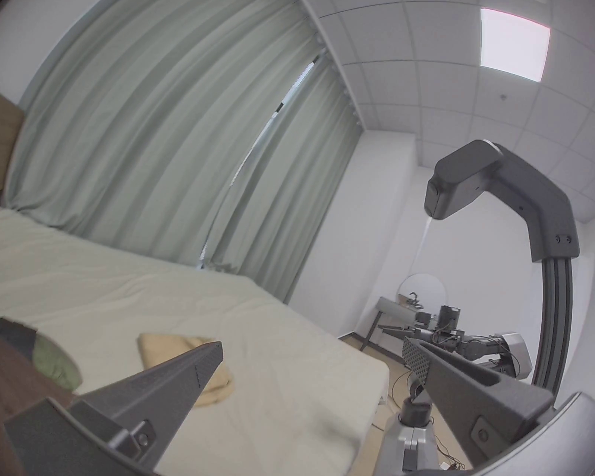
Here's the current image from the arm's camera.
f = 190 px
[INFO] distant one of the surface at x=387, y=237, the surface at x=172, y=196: The surface at x=387, y=237
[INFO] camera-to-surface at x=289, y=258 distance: 2.29 m
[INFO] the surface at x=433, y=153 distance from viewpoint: 2.39 m
